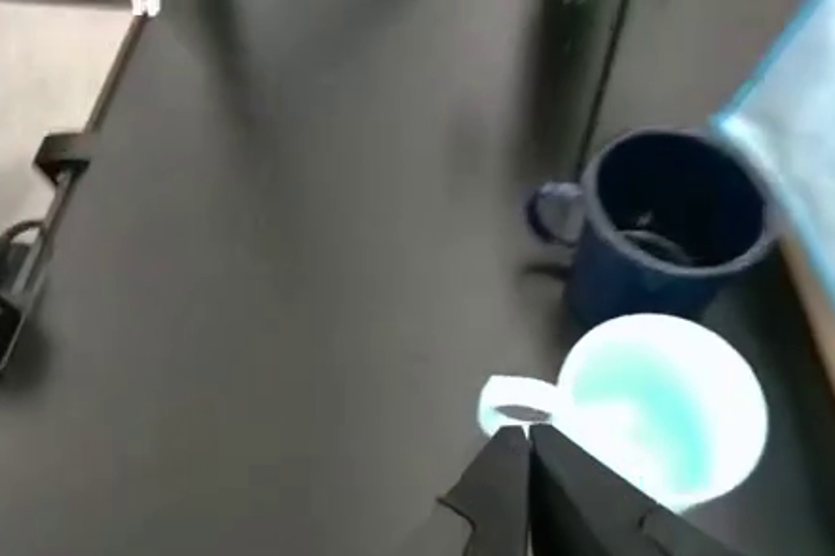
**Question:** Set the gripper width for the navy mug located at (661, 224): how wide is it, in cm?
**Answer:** It's about 11.6 centimetres across.

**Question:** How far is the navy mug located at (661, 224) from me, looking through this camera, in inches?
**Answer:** About 15.4 inches.

